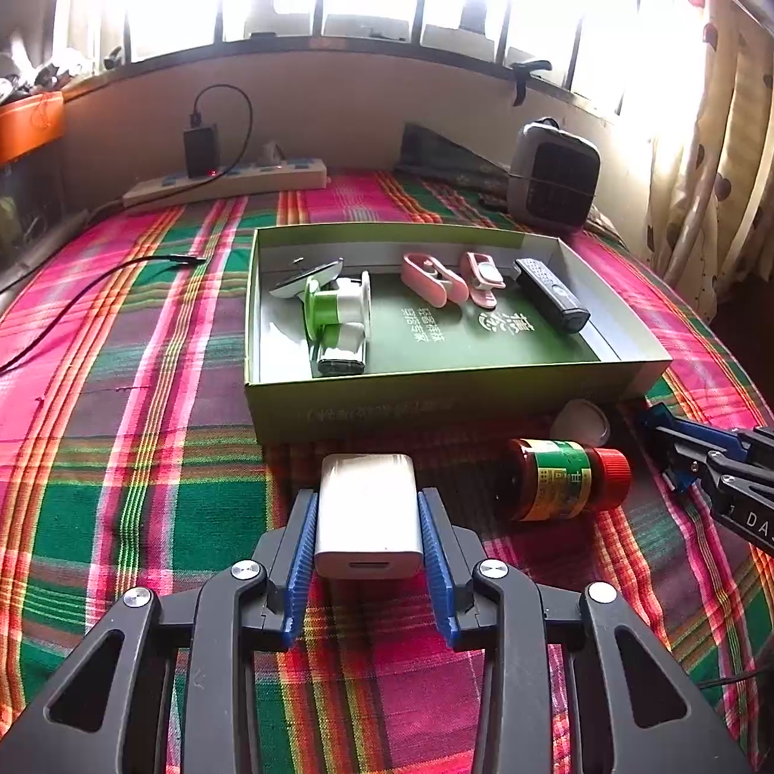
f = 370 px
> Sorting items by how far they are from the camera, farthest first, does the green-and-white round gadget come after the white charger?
no
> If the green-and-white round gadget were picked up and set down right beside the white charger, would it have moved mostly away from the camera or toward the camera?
toward the camera
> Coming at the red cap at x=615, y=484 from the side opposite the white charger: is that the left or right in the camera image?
right
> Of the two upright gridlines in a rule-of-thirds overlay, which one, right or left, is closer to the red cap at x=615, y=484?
right
